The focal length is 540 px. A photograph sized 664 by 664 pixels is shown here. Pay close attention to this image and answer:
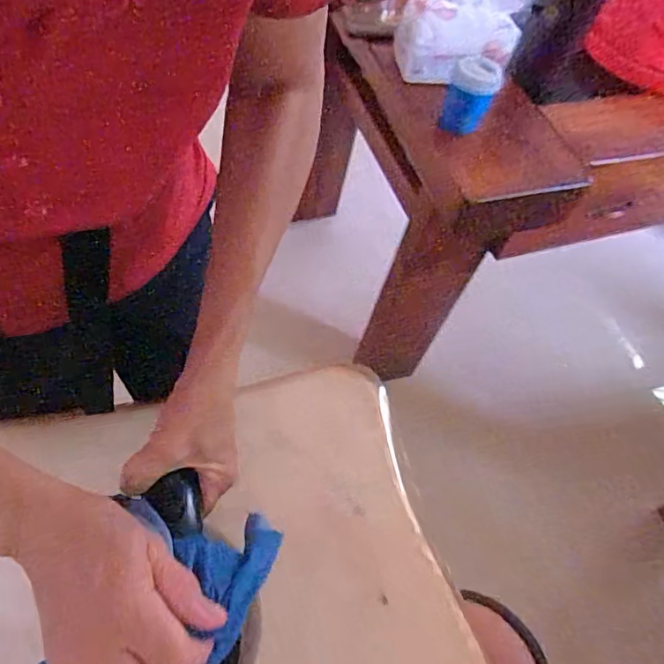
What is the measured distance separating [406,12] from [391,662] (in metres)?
0.782

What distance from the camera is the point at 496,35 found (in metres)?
0.748

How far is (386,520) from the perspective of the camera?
618 millimetres

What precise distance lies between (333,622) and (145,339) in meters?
0.358

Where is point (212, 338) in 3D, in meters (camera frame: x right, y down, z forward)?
(-0.083, 0.004, 0.360)

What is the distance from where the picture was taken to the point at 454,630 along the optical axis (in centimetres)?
55.6

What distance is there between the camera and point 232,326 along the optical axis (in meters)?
0.363

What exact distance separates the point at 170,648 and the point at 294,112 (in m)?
0.328

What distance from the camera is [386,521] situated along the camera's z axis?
24.32 inches

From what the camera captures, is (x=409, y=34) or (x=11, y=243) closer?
(x=11, y=243)

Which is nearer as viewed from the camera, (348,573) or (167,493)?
(167,493)

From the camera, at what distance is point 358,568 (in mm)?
585

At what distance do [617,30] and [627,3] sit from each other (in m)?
0.037

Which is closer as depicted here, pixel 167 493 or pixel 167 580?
pixel 167 580

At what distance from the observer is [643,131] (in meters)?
0.912

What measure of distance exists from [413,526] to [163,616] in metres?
0.397

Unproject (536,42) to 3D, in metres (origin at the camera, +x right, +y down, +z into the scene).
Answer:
(0.323, -0.470, 0.958)

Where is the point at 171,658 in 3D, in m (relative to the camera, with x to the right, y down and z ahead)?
(-0.082, 0.165, 0.262)

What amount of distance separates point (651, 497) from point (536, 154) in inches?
61.48

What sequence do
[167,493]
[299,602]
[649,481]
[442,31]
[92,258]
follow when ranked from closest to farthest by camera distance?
1. [167,493]
2. [92,258]
3. [299,602]
4. [442,31]
5. [649,481]

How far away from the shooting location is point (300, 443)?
2.138 ft

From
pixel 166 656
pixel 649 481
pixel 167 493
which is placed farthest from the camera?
pixel 649 481

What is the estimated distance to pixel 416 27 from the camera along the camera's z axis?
74.9 cm
